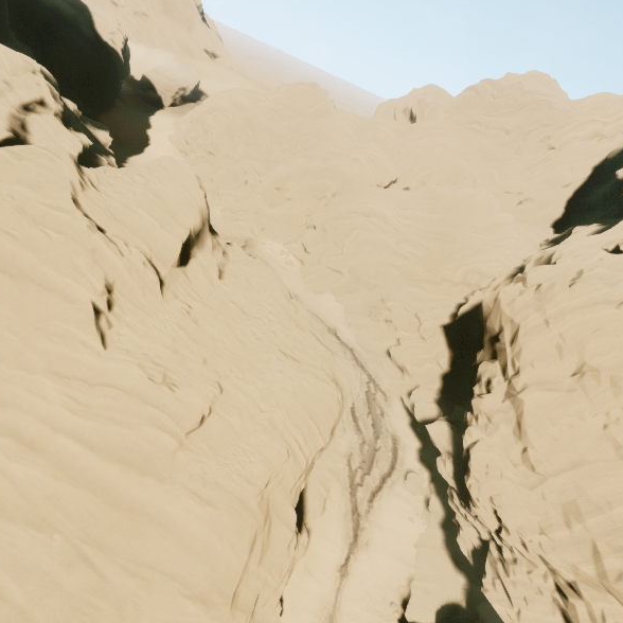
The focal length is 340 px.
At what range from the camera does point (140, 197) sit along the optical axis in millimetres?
18839

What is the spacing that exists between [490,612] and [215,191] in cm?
4971

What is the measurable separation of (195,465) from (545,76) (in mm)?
71328

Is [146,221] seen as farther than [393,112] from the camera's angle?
No

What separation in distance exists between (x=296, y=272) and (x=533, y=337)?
26348mm

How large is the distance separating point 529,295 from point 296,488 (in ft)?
52.3

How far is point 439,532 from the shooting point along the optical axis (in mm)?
22824

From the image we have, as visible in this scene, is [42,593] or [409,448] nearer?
[42,593]

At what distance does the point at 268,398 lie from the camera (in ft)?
53.5

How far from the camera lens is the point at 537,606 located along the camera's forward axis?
15113 millimetres

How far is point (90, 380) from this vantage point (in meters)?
12.8

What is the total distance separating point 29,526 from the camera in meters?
10.7

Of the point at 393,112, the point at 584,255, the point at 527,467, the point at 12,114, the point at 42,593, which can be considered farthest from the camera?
the point at 393,112

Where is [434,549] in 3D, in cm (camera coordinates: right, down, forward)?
(826, 1595, 2252)

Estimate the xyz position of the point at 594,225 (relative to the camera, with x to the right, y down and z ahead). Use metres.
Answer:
(22.05, -6.71, 26.77)

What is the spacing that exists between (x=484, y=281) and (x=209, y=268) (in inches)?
970

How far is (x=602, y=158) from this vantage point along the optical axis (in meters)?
38.8

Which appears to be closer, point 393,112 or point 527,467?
point 527,467

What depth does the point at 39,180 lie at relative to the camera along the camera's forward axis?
51.8ft

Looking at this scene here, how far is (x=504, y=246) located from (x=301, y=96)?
34.5 m

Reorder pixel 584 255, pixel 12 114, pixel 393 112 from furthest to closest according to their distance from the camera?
pixel 393 112 > pixel 12 114 > pixel 584 255

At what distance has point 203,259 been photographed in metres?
21.7

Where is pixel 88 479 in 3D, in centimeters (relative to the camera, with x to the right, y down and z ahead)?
(-766, 576, 1145)
